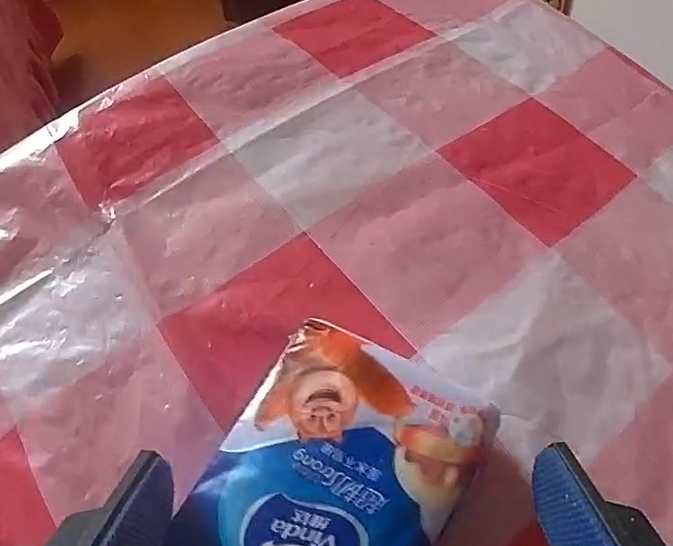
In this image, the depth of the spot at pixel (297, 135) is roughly 20.3 centimeters.
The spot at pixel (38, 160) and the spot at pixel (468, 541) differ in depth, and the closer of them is the spot at pixel (468, 541).
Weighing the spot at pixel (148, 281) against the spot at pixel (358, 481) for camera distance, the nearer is the spot at pixel (358, 481).
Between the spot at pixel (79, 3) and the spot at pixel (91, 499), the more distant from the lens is the spot at pixel (79, 3).
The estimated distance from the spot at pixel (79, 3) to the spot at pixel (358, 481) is 187.7 centimeters.
